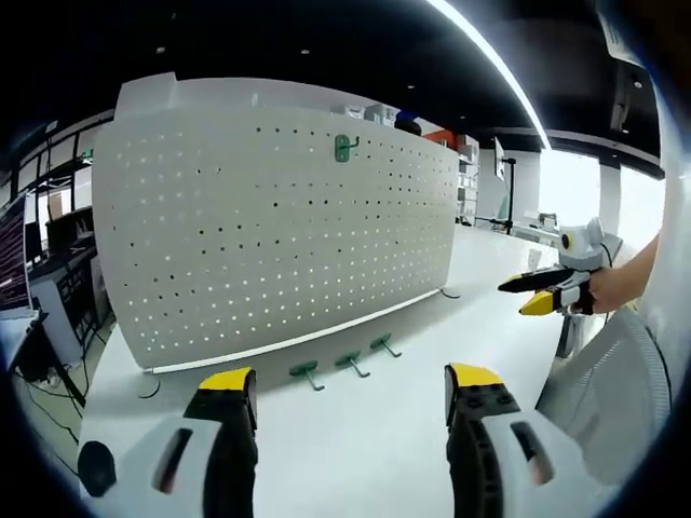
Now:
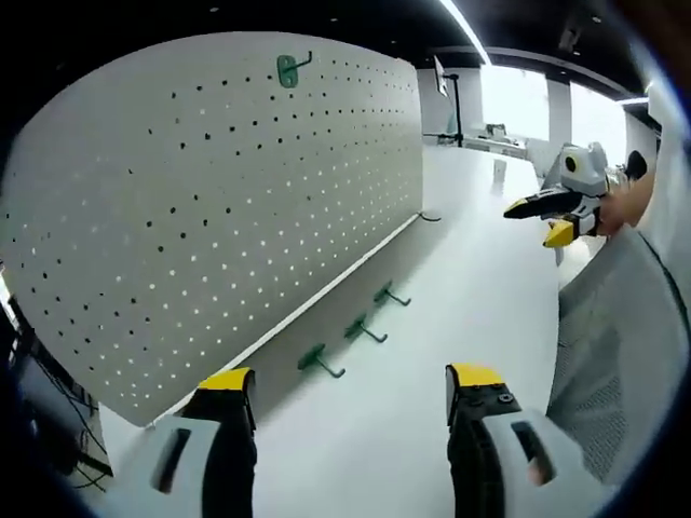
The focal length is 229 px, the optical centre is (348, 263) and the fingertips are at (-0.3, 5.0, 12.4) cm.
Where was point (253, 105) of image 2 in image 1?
[311, 170]
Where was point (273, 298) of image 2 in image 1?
[291, 318]
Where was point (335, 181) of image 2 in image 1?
[364, 243]
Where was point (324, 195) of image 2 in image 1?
[353, 252]
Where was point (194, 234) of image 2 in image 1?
[247, 249]
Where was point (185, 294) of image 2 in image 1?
[227, 286]
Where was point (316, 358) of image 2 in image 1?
[305, 371]
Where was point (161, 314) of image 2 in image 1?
[204, 292]
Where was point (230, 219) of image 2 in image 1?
[276, 248]
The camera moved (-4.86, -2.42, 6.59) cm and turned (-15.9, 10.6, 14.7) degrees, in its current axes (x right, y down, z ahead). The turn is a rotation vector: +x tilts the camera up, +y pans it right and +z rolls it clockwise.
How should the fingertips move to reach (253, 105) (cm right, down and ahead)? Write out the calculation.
In image 1: (311, 170)
Lens distortion: too large to triangulate
Depth: about 17.3 cm
Right of the camera: about -9.5 cm
Down from the camera: about -15.9 cm
From the fingertips = (right, down, depth) - fingertips = (-9.5, -15.9, 17.3) - (-0.3, 5.0, 12.4) = (-9.2, -20.9, 4.9) cm
If I closed now, would that point be between the fingertips? no
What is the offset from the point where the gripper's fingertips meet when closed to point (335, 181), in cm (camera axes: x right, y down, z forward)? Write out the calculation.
In image 1: (364, 243)
Lens distortion: small
With the camera's turn undone = (364, 243) rotated by (15.9, -10.6, -14.7) degrees = (307, 178)
Shift in x = 307 - 335 = -28 px
Pixels from centre = 307 - 348 = -41 px
Depth = (focal length * move right - pixels from centre * move ahead) / shift = (229 * (-4.86) - (-41) * 6.59) / (-28) = (-1112.94 - (-270.19)) / (-28) = -842.75 / (-28) = 30.1 cm
Right of the camera: about -1.9 cm
Down from the camera: about -11.3 cm
From the fingertips = (right, down, depth) - fingertips = (-1.9, -11.3, 30.1) - (-0.3, 5.0, 12.4) = (-1.6, -16.3, 17.7) cm
If I closed now, would that point be between the fingertips? no
